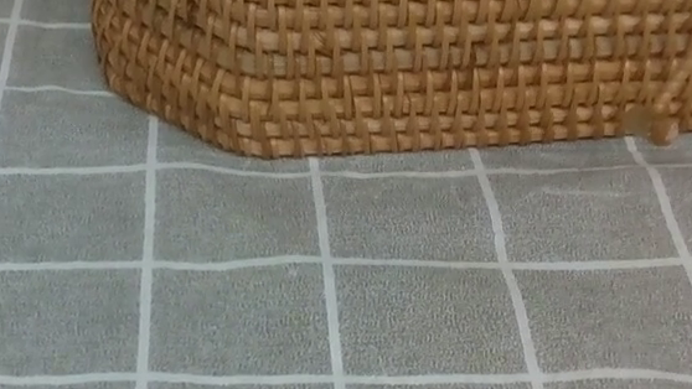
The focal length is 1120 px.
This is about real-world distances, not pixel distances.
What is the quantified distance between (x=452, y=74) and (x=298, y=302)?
8.2 cm

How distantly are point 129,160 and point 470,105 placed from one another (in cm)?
9.9

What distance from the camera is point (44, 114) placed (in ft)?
1.098

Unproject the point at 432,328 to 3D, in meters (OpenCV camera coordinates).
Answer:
(0.021, 0.034, 0.282)

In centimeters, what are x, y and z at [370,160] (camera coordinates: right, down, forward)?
(0.7, -1.0, 33.2)

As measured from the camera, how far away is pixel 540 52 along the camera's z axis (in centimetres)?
32.3

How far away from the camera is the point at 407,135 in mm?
331

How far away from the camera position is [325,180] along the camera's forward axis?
0.323 meters

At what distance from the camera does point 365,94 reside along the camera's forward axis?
319 mm

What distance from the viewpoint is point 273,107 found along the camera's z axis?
0.316 meters

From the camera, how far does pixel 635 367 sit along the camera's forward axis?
0.916 feet

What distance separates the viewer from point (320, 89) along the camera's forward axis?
316mm

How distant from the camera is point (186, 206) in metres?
0.308

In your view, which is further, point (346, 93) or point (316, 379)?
point (346, 93)

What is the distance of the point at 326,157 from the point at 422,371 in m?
0.083

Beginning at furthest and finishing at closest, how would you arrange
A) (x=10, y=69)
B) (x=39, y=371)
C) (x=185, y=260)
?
(x=10, y=69), (x=185, y=260), (x=39, y=371)

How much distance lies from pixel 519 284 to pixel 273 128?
81mm

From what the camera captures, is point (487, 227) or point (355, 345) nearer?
point (355, 345)

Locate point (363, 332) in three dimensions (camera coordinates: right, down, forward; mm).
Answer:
(5, 34, 279)

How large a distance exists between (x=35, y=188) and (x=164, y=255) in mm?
45

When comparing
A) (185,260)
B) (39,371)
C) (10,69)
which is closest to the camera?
(39,371)

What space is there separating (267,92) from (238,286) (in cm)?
5.8

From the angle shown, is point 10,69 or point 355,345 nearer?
point 355,345
